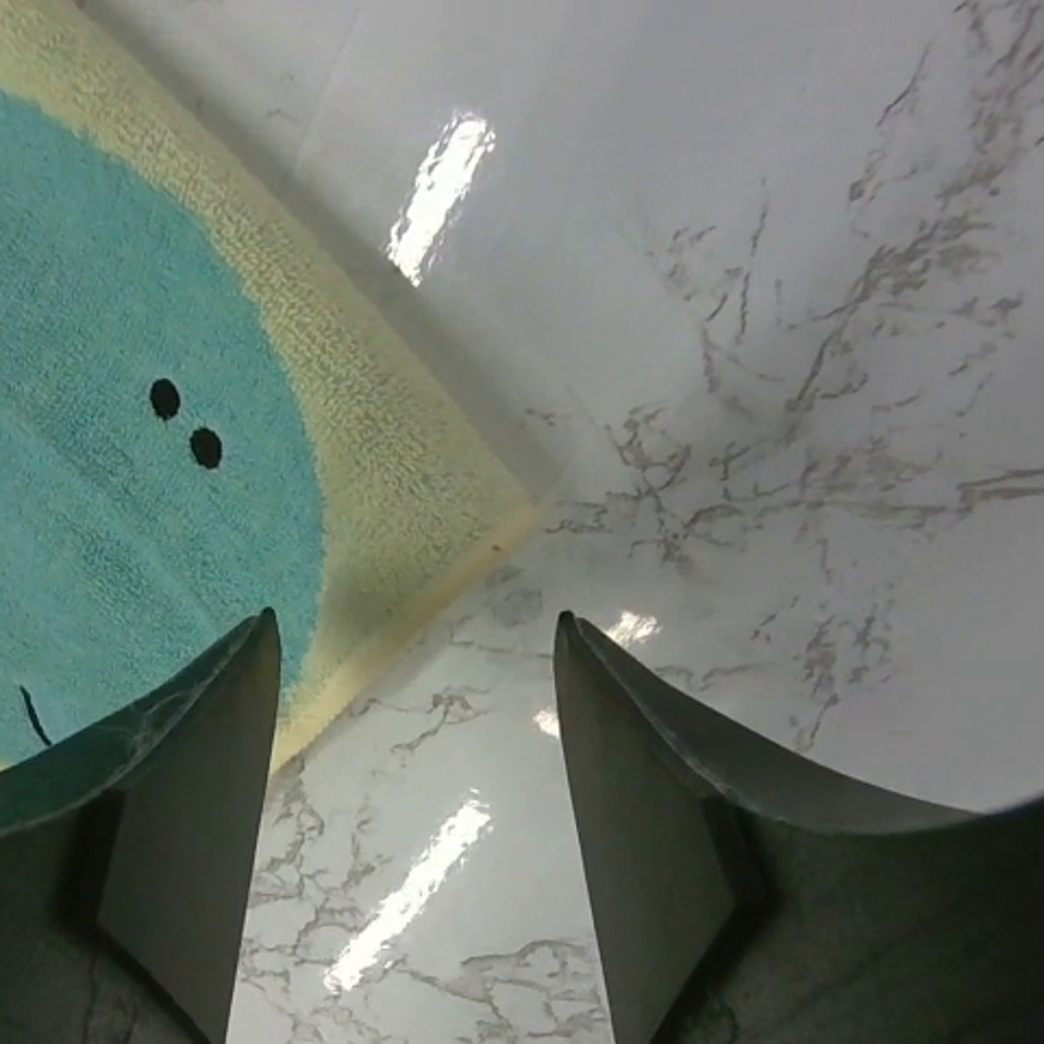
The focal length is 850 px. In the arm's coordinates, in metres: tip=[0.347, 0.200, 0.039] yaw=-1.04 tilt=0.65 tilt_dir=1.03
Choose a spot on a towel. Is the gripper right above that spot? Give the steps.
Towel: at (72, 414)
Spot straight below the gripper: (449, 601)
Gap right in the image ≈ -0.090 m
Gap up in the image ≈ 0.032 m
Image right, in the arm's axes = (cos(yaw), sin(yaw)) = (cos(-1.04), sin(-1.04)) = (0.506, -0.862)
Image up, in the arm's axes = (-sin(yaw), cos(yaw)) = (0.862, 0.506)
Move = gap right × image right + gap up × image up = -0.090 × (0.506, -0.862) + 0.032 × (0.862, 0.506) = (-0.018, 0.094) m
Goal = tip + move = (0.347, 0.200) + (-0.018, 0.094) = (0.329, 0.294) m
Length of the move = √((-0.018)² + 0.094²) = 0.096 m
Lined up (within 0.02 m)? 0.096 ≥ 0.02, so no
